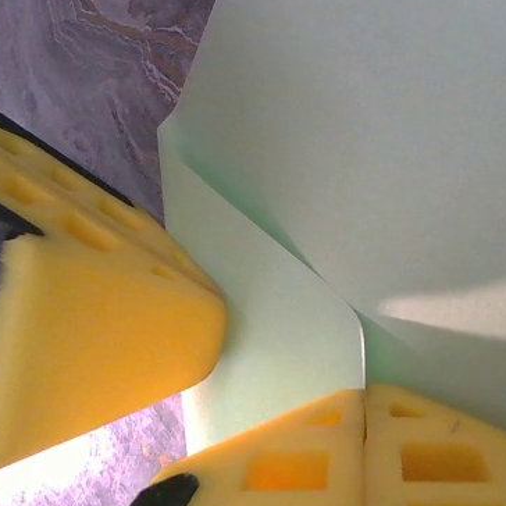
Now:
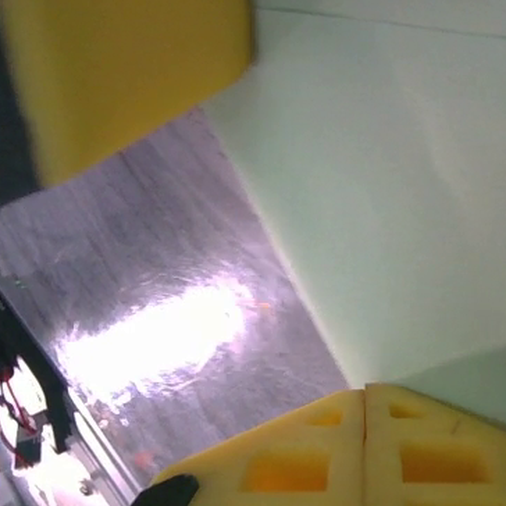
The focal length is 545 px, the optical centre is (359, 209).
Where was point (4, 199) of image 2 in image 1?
moved
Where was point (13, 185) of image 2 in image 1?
moved
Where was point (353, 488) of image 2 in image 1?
on the gripper
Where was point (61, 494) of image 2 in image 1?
out of view
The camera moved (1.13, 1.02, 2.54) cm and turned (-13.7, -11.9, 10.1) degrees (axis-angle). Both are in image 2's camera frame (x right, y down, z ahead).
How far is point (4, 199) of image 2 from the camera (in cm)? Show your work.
Match in image 1: it moved, so can't triangulate
Depth by eye ≈ 7.5 cm
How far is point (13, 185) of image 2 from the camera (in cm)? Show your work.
Match in image 1: it moved, so can't triangulate
Depth by eye ≈ 7.4 cm
